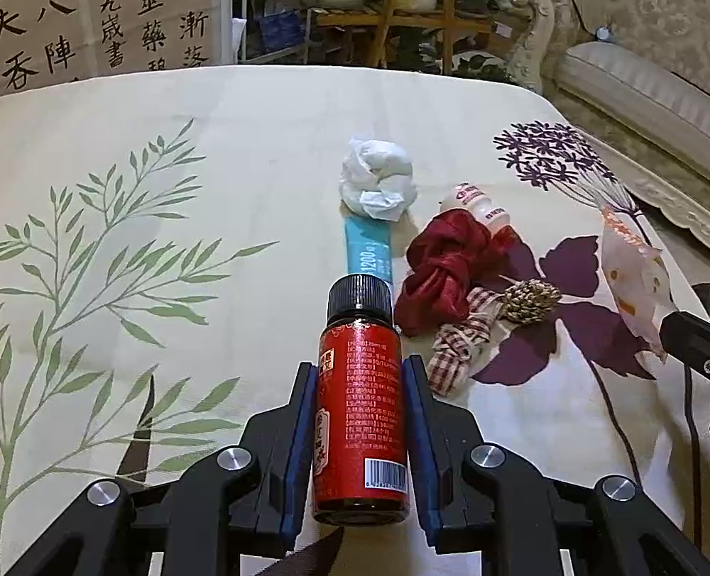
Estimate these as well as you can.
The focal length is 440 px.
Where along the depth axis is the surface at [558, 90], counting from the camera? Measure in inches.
approx. 52.0 in
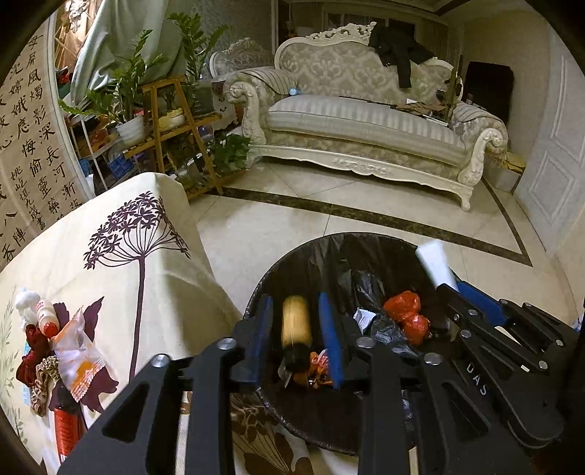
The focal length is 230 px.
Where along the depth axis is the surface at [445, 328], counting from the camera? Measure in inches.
approx. 9.4 in
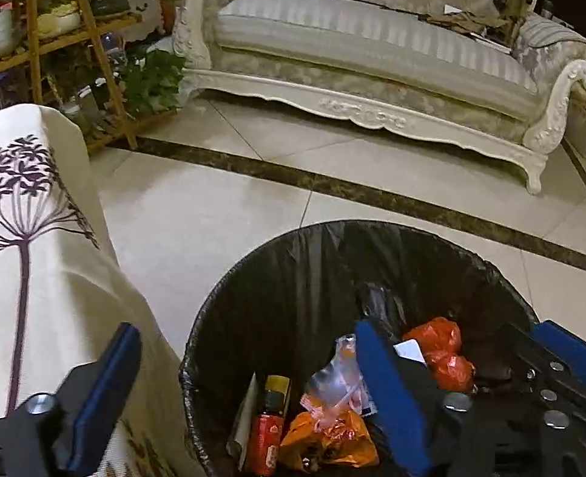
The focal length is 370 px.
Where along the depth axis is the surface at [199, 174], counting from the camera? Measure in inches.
approx. 46.8 in
